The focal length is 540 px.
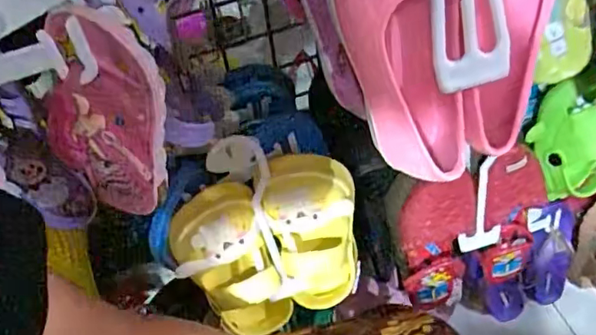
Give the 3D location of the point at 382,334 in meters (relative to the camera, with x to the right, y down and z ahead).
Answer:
(0.073, 0.146, 0.464)

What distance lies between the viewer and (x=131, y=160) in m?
0.33

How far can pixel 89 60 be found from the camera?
300mm

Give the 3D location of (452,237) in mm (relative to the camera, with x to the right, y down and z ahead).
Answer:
(146, 66, 504)

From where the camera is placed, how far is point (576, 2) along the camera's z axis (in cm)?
37.5

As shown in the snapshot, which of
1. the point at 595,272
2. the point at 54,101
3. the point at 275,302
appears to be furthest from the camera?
the point at 595,272

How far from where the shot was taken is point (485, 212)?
0.49 m

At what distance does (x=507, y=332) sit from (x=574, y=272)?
218 millimetres

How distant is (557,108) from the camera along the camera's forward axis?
1.589ft

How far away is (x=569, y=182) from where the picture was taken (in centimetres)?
52.5

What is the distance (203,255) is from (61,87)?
18.0cm

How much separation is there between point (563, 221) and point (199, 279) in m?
0.56

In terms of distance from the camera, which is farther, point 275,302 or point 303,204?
point 275,302

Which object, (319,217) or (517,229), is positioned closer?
(319,217)

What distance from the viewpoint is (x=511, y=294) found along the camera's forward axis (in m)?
0.79

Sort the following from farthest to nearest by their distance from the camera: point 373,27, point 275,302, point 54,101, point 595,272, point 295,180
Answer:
point 595,272
point 275,302
point 295,180
point 54,101
point 373,27

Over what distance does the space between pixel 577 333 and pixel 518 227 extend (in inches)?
21.89

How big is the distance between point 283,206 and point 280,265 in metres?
0.06

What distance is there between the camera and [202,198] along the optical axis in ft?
1.46

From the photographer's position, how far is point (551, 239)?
0.76 metres

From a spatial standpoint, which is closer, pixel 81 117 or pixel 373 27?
pixel 373 27

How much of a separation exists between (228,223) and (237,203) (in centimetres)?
2.1

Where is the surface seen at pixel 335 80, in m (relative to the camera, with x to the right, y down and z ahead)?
(0.024, -0.056, 0.351)
